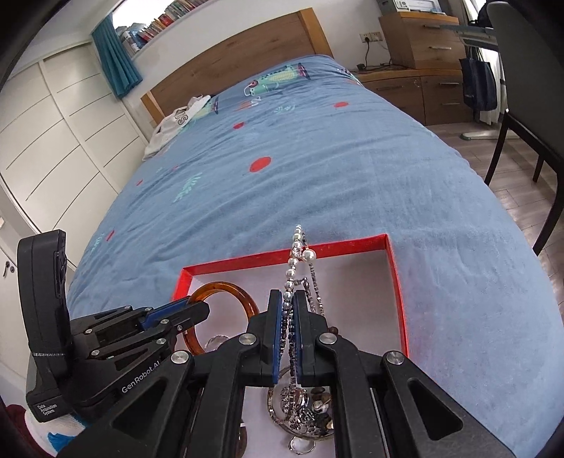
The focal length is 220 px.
Is the camera closer to point (167, 149) than to point (264, 152)? Yes or no?
Answer: No.
Who's closer to the camera, point (379, 230) or point (124, 219)?
Answer: Point (379, 230).
what is distance of point (182, 340) to the camera
Answer: 195 mm.
distance from camera to point (313, 162)?
Answer: 310 mm.
how far away is point (167, 149) from point (313, 162)
Answer: 1044 mm.
What distance separates point (138, 330) from the camera?
Answer: 143 mm.
Say how far point (124, 219) is from point (182, 340).
Answer: 547 mm.
